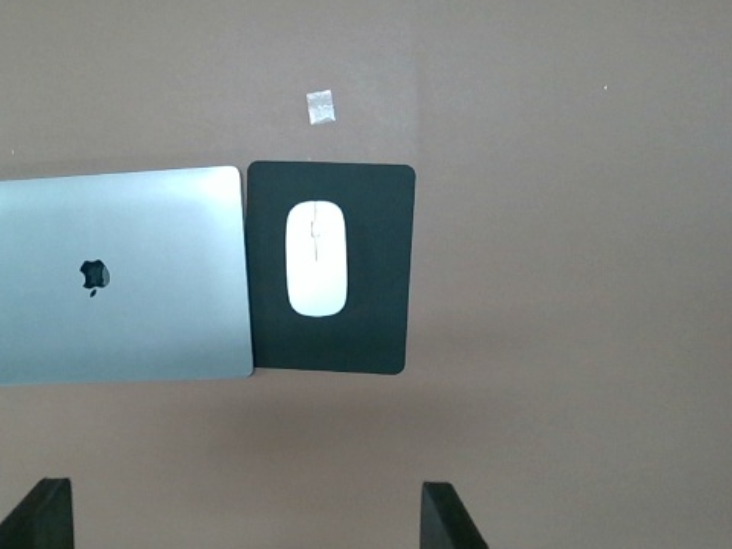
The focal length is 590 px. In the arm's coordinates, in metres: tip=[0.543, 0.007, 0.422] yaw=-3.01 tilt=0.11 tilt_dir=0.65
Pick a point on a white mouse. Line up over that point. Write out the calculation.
White mouse: pixel (316, 256)
Spot straight below the gripper: (315, 274)
Error right in the picture ≈ 0.001 m
Error up in the picture ≈ 0.017 m
Picture right, in the arm's axes = (cos(yaw), sin(yaw)) = (cos(-3.01), sin(-3.01)) = (-0.991, -0.131)
Picture up, in the arm's axes = (-sin(yaw), cos(yaw)) = (0.131, -0.991)
Move = error right × picture right + error up × picture up = 0.001 × (-0.991, -0.131) + 0.017 × (0.131, -0.991) = (0.001, -0.017) m
New position = tip + move = (0.543, 0.007) + (0.001, -0.017) = (0.544, -0.010) m
Distance to move = √(0.001² + (-0.017)²) = 0.017 m
Lined up before the move (within 0.02 m)? 0.017 < 0.02, so yes
